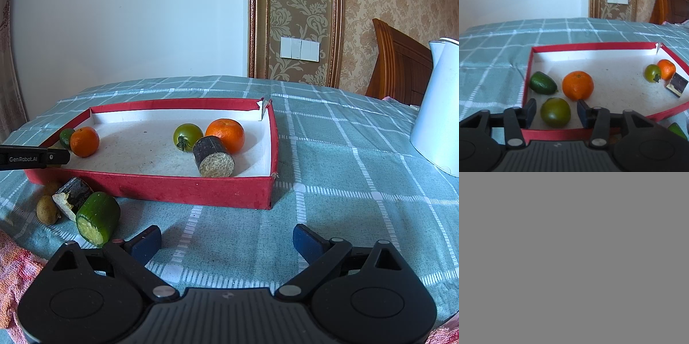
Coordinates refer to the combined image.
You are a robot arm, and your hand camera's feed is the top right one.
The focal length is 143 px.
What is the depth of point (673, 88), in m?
0.186
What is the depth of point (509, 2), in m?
0.725
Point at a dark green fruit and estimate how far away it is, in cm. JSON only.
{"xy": [543, 83], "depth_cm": 19.9}
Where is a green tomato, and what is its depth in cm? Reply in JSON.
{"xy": [555, 112], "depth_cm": 15.1}
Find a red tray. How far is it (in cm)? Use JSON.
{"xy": [618, 45], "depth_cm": 29.5}
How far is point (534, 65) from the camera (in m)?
0.273
